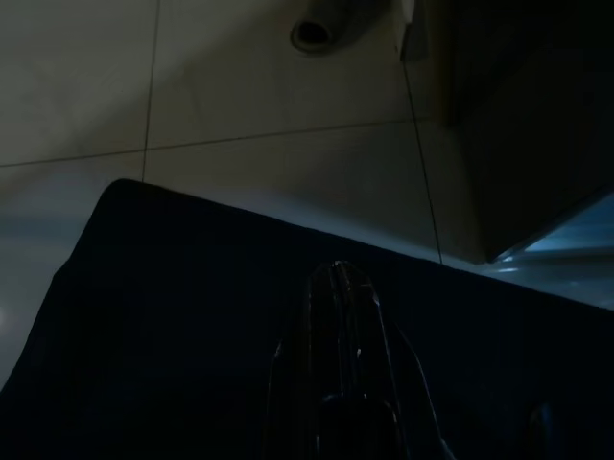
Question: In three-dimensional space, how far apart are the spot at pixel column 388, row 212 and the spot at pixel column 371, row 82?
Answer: around 305 mm

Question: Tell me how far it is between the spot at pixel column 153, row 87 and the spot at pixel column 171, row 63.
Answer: around 74 mm

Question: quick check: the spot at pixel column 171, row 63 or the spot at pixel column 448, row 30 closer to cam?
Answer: the spot at pixel column 448, row 30

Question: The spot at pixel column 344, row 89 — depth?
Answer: around 849 mm

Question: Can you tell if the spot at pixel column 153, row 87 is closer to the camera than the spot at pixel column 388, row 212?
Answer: no

